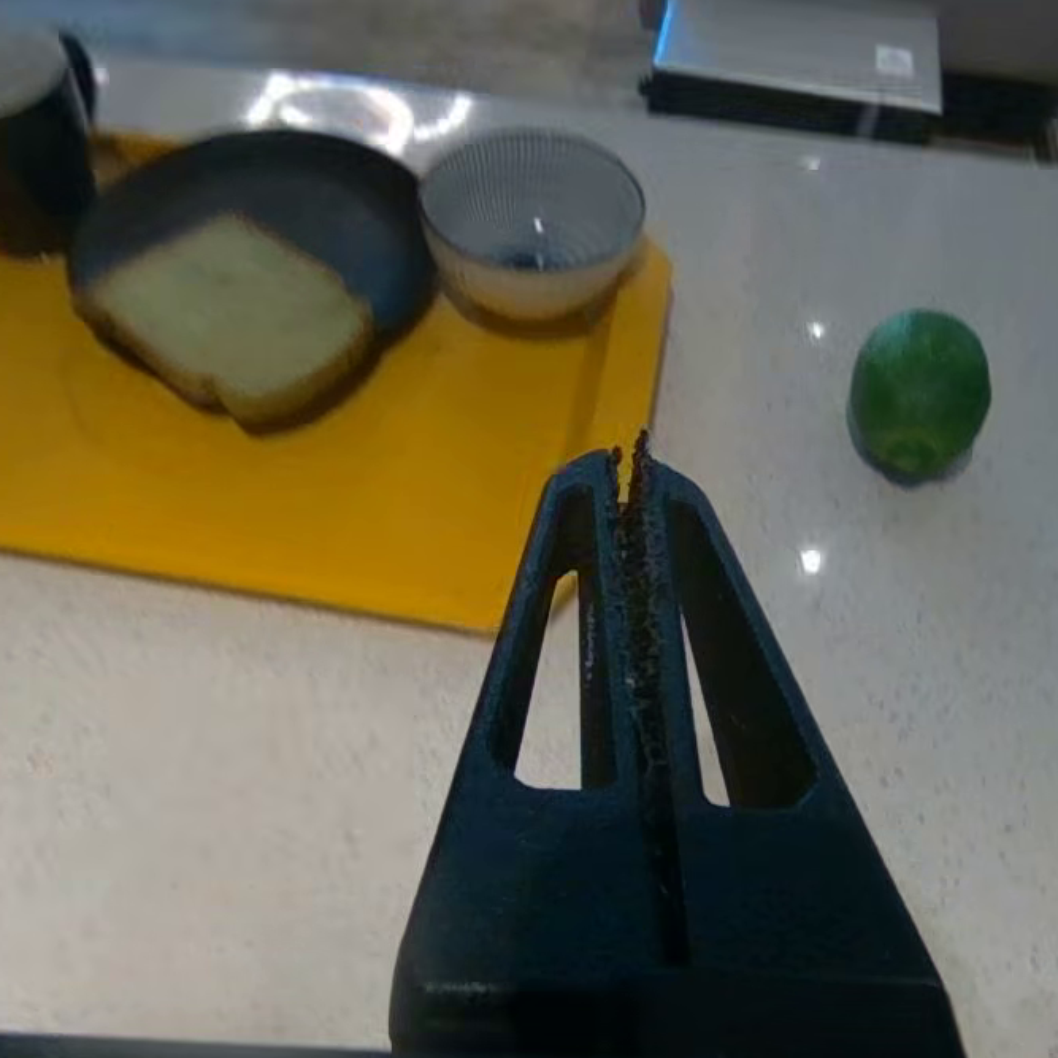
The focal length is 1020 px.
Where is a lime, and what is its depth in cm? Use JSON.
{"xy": [917, 392], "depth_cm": 47.2}
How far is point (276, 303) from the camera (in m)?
0.519
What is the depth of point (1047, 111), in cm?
215.5
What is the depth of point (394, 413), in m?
0.524
